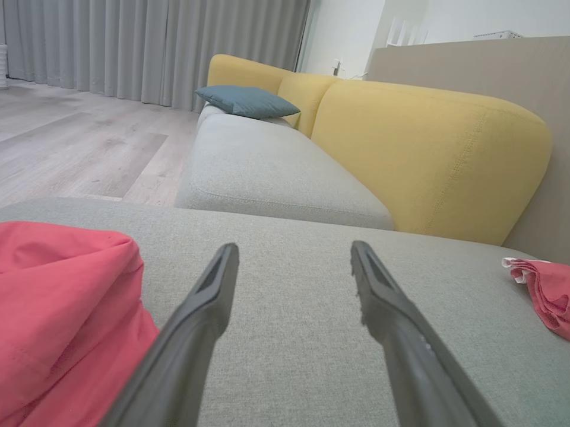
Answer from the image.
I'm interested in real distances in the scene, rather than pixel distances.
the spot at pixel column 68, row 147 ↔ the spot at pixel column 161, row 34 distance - 2.163 m
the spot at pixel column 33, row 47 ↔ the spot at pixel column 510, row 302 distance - 4.260 m
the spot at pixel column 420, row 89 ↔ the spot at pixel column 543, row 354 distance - 0.842 m
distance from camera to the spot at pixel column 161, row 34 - 3.115 m
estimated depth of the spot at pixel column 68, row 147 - 1.594 m
